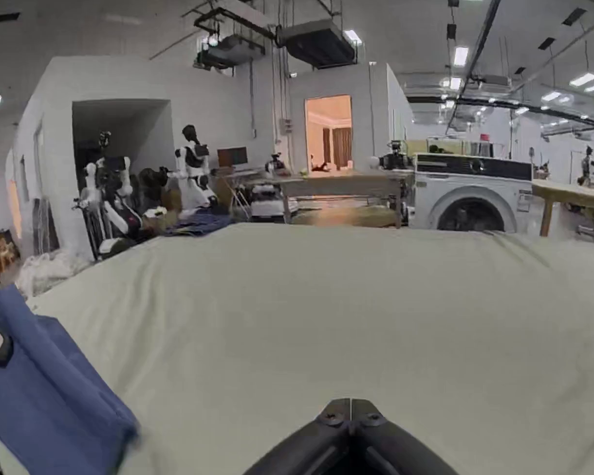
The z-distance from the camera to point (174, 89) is 449.1cm.
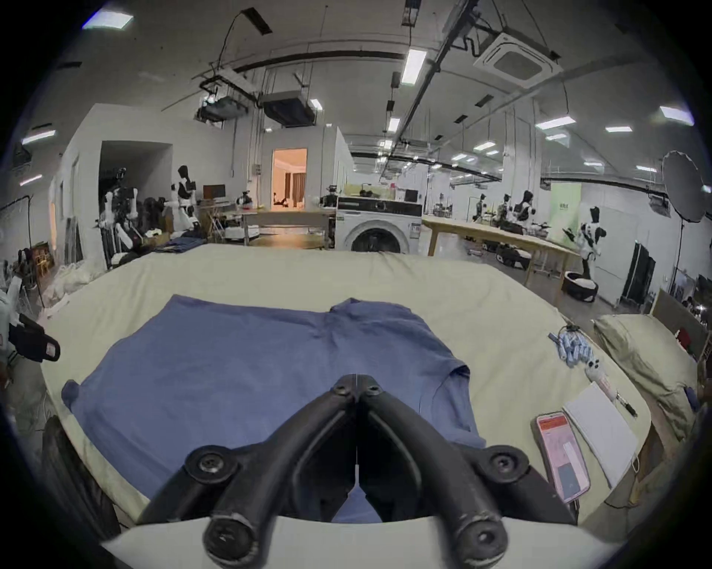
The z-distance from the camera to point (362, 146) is 757.7cm.
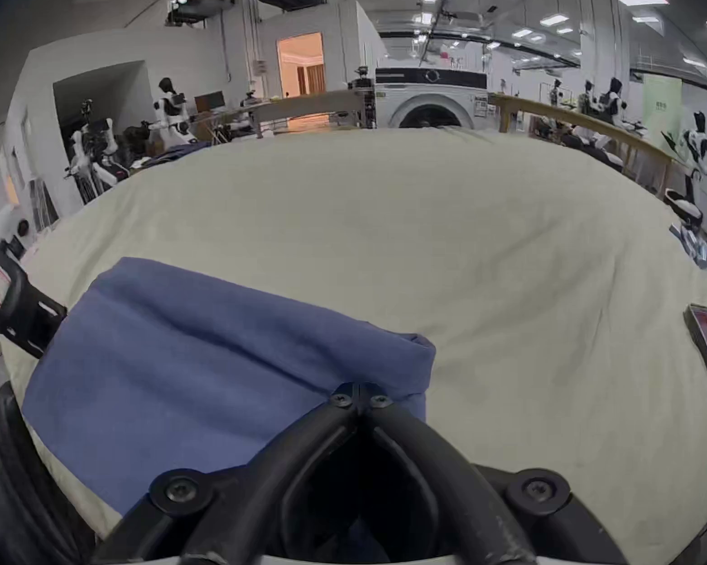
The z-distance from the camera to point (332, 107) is 130.1cm.
